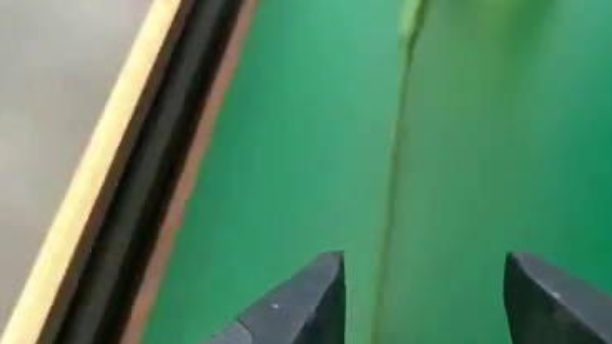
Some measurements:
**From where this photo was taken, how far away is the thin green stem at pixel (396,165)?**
~8.6 inches

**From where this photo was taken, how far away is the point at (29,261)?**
~45.8 inches

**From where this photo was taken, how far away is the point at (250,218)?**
~8.6 inches

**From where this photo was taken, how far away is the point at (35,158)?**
~49.7 inches

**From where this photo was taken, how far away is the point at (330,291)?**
~3.3 inches

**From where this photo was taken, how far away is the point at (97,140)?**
~9.0 inches

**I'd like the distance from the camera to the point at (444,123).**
~8.8 inches

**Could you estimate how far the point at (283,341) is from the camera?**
~2.7 inches

